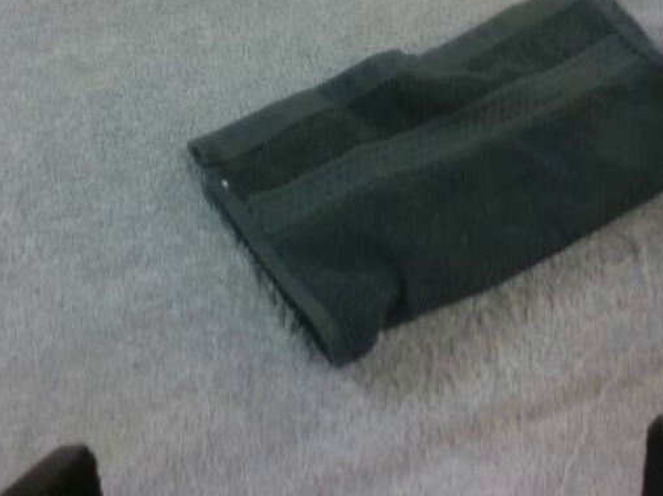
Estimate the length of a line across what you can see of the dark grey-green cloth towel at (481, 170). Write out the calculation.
Physical span ≈ 13.3 cm
Edges: (421, 55), (531, 265)
Span in the image = √((531 - 421)² + (265 - 55)²) = 237 px
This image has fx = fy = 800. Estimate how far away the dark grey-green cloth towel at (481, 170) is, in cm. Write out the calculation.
Depth = focal length · physical span / span in the image = 800 · 13.3 / 237 = 44.9 cm
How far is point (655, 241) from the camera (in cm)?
43.5
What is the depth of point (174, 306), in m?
0.377
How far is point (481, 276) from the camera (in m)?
0.399
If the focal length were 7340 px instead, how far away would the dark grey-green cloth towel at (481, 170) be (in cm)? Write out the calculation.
Depth = focal length · physical span / span in the image = 7340 · 13.3 / 237 = 411.9 cm
